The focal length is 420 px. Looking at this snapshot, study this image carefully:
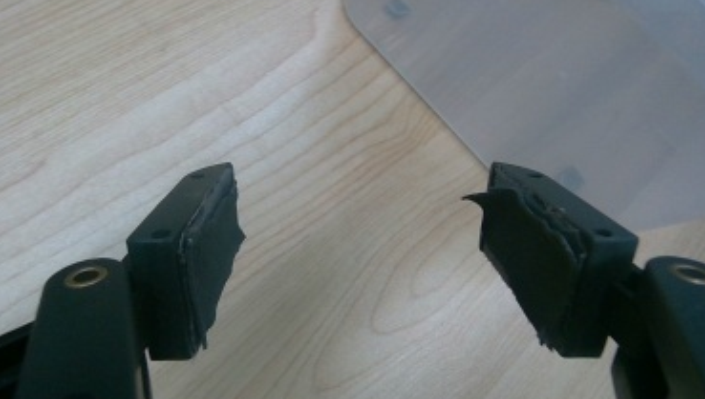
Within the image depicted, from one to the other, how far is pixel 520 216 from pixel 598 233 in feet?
0.06

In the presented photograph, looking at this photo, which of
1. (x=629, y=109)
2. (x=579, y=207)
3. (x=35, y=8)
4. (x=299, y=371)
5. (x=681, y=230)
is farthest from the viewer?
(x=681, y=230)

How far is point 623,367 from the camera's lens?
7.0 cm

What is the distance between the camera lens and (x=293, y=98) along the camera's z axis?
18.3 centimetres

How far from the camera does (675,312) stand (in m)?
0.06

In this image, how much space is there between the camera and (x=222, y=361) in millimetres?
144

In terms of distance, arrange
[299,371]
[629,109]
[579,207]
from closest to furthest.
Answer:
[579,207] < [629,109] < [299,371]

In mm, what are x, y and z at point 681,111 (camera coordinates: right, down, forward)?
(88, -24, 115)

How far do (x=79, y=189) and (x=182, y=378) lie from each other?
0.08 m

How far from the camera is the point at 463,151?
19.2cm

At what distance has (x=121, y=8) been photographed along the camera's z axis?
18.0cm

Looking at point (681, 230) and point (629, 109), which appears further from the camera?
point (681, 230)

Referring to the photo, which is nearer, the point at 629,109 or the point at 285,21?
the point at 629,109

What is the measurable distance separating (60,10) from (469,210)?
0.651 ft

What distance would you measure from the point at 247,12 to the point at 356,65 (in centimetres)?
5.7

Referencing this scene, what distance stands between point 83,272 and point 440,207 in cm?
14.1

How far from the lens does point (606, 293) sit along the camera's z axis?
7.6 centimetres

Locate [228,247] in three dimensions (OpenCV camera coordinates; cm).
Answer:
(-2.9, 1.1, 9.5)

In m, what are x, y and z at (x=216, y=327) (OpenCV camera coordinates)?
(-0.049, 0.046, 0.147)

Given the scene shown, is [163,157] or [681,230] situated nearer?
[163,157]

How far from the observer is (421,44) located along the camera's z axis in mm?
176

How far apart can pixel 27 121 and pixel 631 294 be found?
199 millimetres

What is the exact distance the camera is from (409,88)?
7.78 inches
